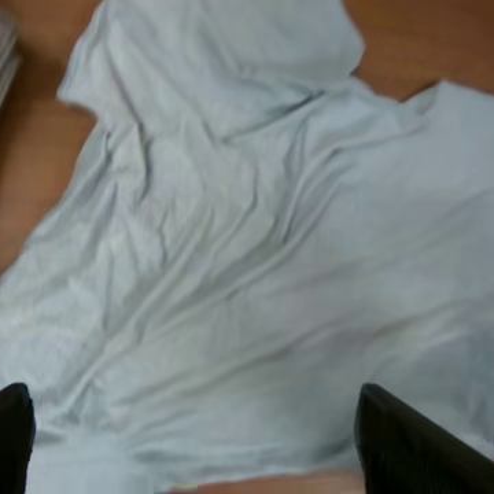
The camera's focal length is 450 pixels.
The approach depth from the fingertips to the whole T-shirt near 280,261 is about 30.3 centimetres.
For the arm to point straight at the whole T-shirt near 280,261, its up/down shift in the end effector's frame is 12.5 centimetres down.
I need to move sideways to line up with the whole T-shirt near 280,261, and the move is 7.8 centimetres right.
